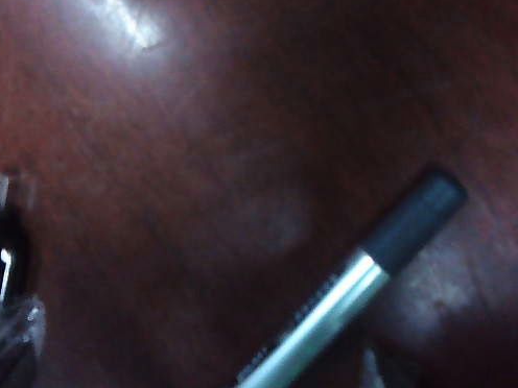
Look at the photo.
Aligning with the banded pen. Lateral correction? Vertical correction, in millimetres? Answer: Right: 28 mm, up: 9 mm
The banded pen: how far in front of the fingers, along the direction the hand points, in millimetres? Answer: ~6 mm
